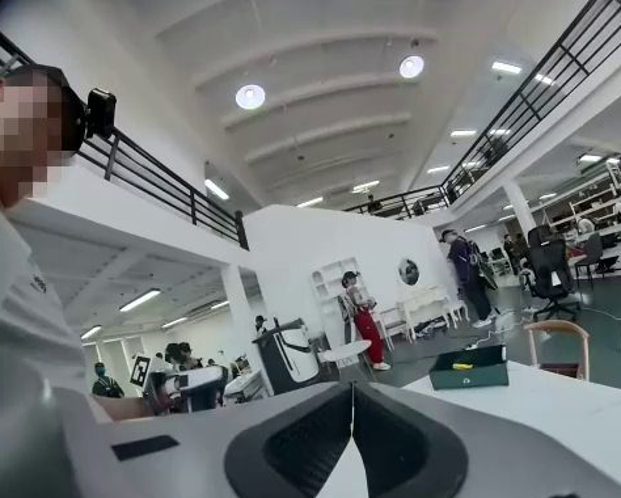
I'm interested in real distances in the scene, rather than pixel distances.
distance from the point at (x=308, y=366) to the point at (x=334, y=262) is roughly 6.4 feet
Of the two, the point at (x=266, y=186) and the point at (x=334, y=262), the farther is the point at (x=266, y=186).
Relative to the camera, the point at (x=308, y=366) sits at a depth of 7.8 feet.
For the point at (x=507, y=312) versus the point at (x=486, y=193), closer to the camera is the point at (x=507, y=312).
